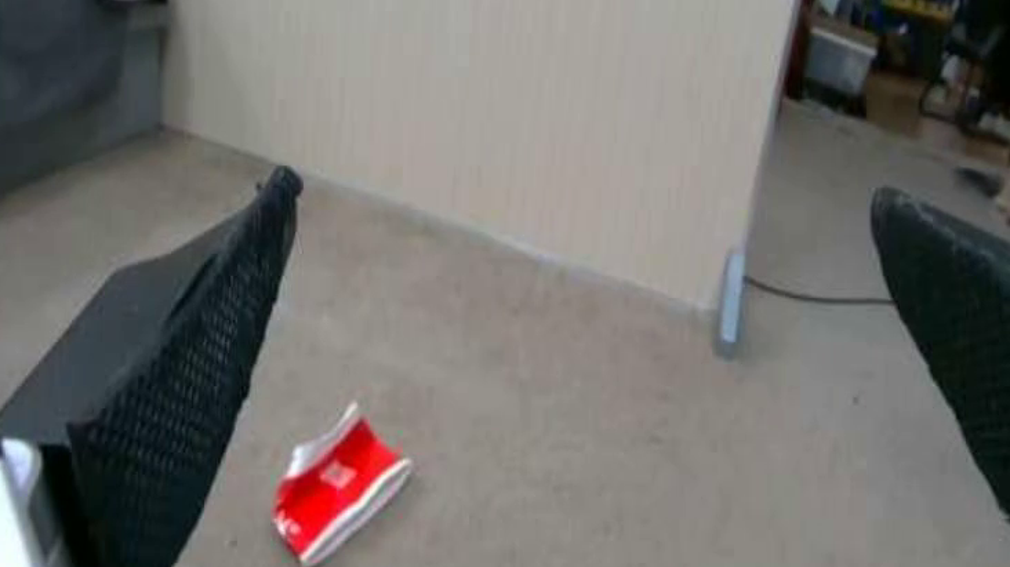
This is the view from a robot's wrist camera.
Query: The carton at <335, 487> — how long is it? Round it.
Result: 14 cm
